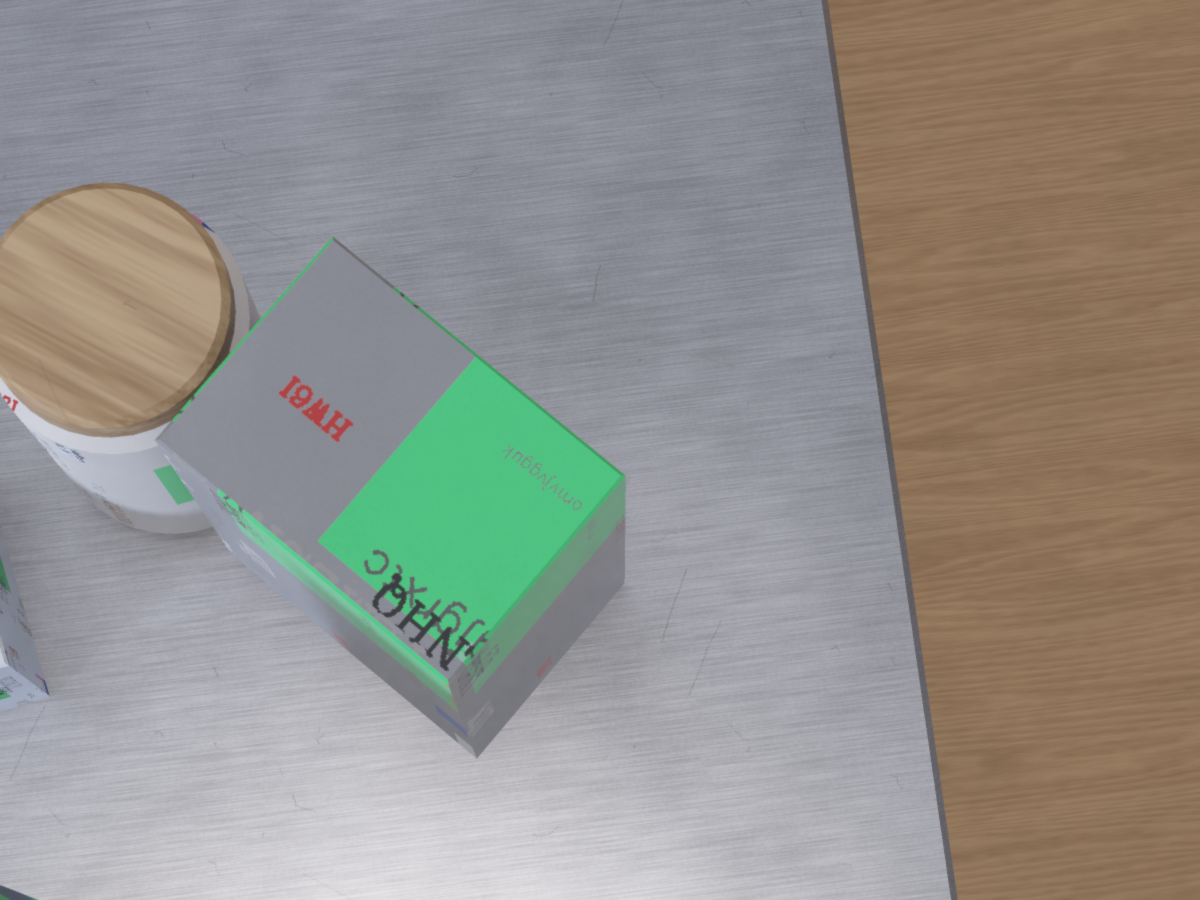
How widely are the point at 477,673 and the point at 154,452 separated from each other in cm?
9.7

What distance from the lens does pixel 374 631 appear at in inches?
31.17

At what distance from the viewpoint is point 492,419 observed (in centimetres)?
77.9

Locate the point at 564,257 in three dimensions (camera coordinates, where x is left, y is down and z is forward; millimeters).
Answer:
(10, -53, 949)

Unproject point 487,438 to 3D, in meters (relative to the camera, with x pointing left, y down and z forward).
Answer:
(0.025, -0.003, 0.778)

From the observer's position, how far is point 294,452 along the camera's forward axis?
2.552 ft

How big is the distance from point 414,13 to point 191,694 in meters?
0.20

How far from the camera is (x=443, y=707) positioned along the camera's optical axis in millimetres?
843

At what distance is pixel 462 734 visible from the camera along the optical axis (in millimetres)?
878

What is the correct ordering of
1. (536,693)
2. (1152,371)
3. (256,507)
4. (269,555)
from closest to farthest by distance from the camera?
(256,507) → (269,555) → (536,693) → (1152,371)

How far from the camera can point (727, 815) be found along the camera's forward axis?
92.0 cm

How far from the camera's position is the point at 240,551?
0.90 m

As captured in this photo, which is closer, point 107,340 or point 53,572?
point 107,340

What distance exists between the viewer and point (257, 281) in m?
0.95

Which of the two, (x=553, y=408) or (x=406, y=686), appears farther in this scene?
(x=553, y=408)

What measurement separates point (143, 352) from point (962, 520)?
84.9cm

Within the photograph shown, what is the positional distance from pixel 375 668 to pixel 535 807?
5.8 cm

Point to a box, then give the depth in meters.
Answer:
(404,495), 0.776 meters
